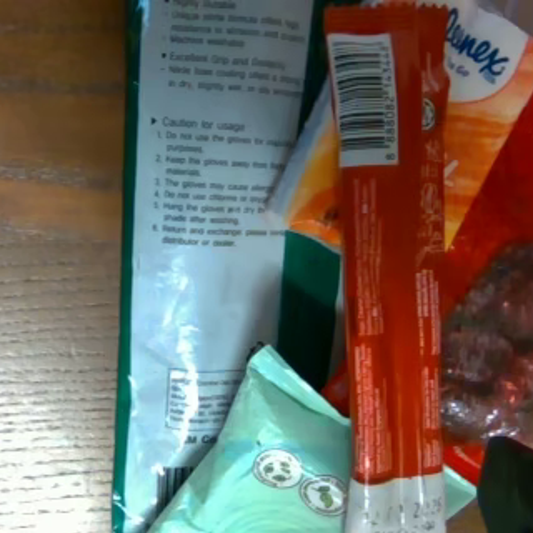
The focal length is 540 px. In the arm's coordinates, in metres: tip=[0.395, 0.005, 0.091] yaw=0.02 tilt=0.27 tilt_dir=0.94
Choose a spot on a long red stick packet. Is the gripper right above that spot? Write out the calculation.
Long red stick packet: at (388, 75)
Spot straight below the gripper: (151, 345)
Gap right in the picture ≈ 0.058 m
Gap up in the picture ≈ 0.080 m
Picture right, in the arm's axes = (cos(yaw), sin(yaw)) = (cos(0.02), sin(0.02)) = (1.000, 0.020)
Picture up, in the arm's axes = (-sin(yaw), cos(yaw)) = (-0.020, 1.000)
Move = gap right × picture right + gap up × picture up = 0.058 × (1.000, 0.020) + 0.080 × (-0.020, 1.000) = (0.056, 0.081) m
Target = tip + move = (0.395, 0.005) + (0.056, 0.081) = (0.451, 0.086) m
Length of the move = √(0.056² + 0.081²) = 0.098 m
Lined up (within 0.02 m)? 0.098 ≥ 0.02, so no
